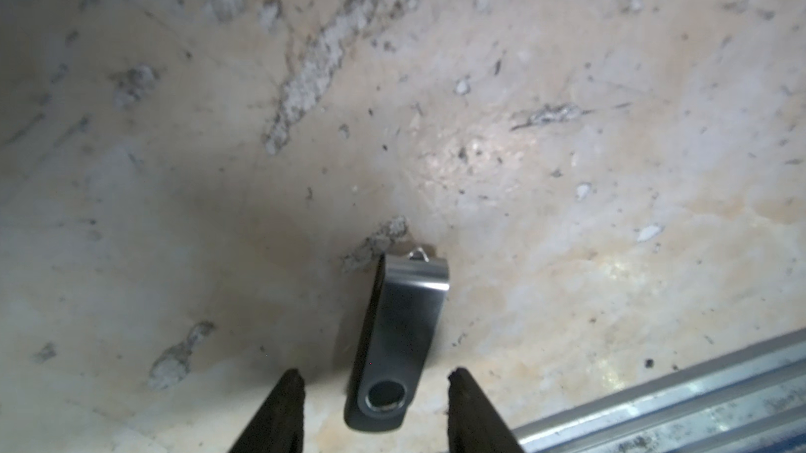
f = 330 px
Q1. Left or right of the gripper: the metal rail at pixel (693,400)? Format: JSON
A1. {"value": "right"}

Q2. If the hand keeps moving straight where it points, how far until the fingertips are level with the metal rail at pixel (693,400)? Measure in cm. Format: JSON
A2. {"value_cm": 1.9}

